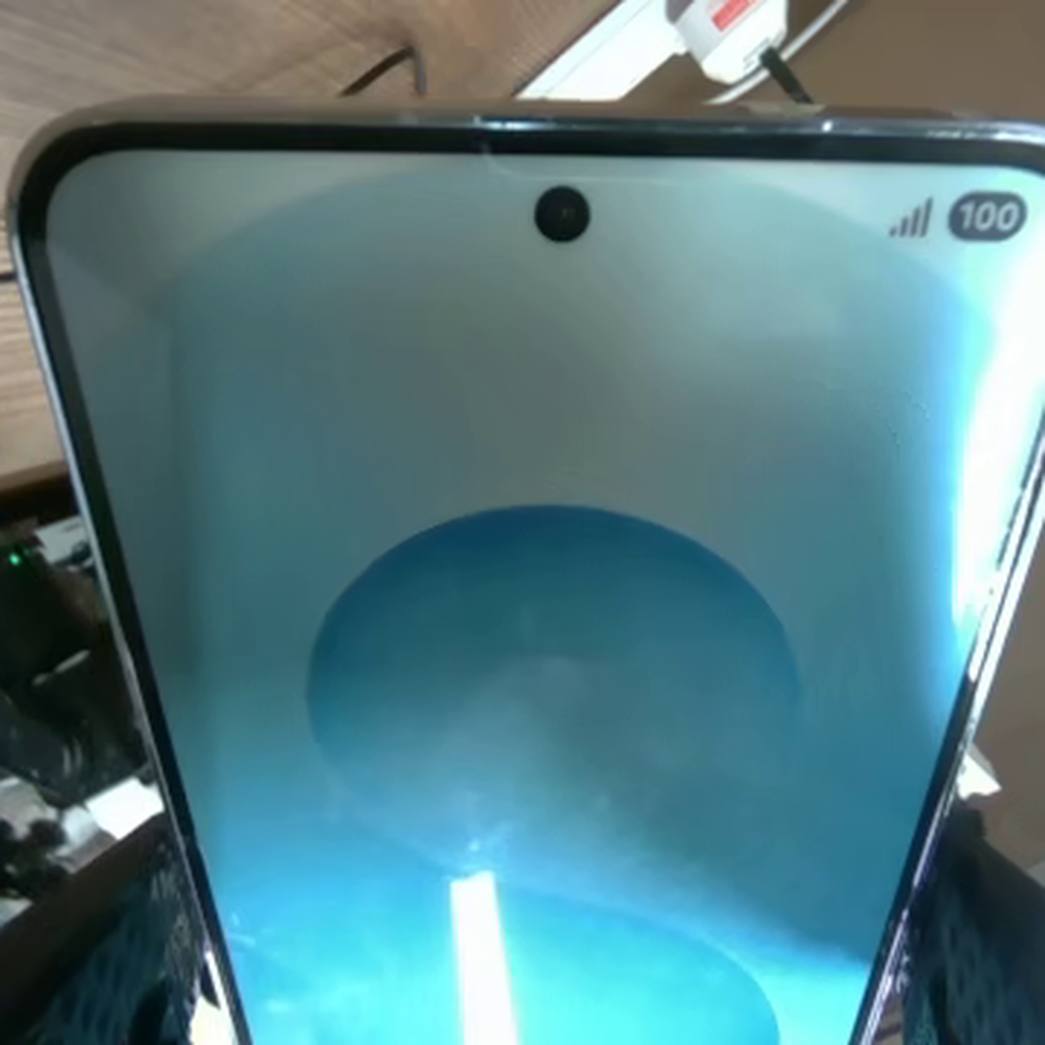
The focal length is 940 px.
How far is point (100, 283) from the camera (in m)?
0.061
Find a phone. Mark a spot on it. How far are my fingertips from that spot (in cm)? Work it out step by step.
Where the fingertips would meet: pixel (549, 857), depth: about 9.5 cm
Phone: pixel (567, 396), depth: about 6.5 cm
Forward = object depth - fingertip depth = 6.5 - 9.5 = -3.0 cm
Right of the fingertips: about 0.2 cm
Down from the fingertips: about -4.3 cm
Straight-line distance = sqrt(forward^2 + right^2 + down^2) = sqrt((-3.0)^2 + 0.2^2 + (-4.3)^2) = 5.2 cm
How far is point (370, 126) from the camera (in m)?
0.057
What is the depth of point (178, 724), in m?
0.077
